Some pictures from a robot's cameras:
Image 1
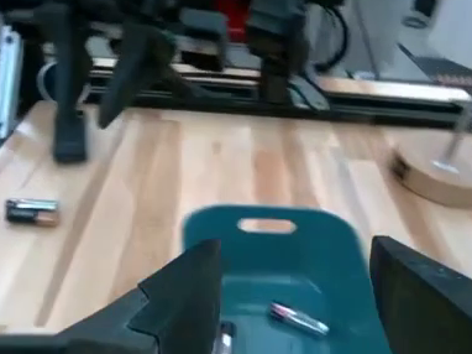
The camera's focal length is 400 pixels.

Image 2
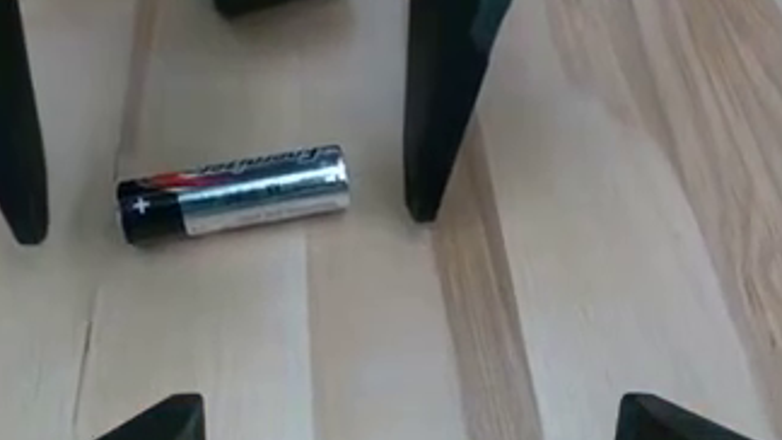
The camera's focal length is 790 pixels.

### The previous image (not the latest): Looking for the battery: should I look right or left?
left

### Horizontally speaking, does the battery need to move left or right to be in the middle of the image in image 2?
right

